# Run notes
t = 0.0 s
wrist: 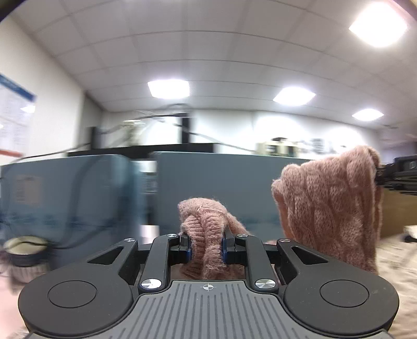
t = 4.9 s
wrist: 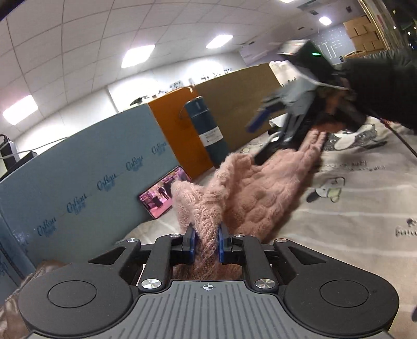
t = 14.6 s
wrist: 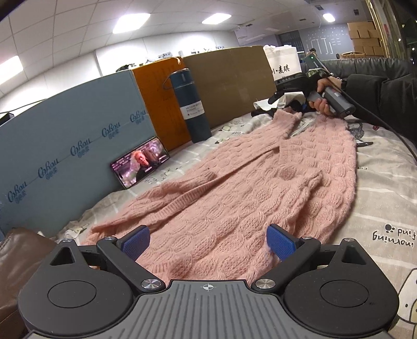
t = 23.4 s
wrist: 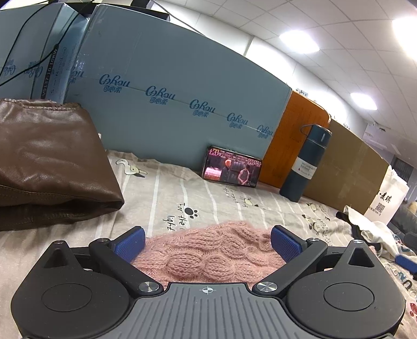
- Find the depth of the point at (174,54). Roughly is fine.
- approx. 0.3m
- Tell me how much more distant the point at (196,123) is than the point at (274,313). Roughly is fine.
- approx. 0.4m
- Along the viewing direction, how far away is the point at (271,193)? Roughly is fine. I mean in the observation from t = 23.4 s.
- approx. 0.5m
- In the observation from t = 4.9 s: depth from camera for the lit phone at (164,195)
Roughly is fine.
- approx. 0.5m
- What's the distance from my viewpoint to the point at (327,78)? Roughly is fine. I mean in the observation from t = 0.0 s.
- approx. 2.5m
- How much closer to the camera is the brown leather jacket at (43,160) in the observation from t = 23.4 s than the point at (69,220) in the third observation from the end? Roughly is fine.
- 0.2m
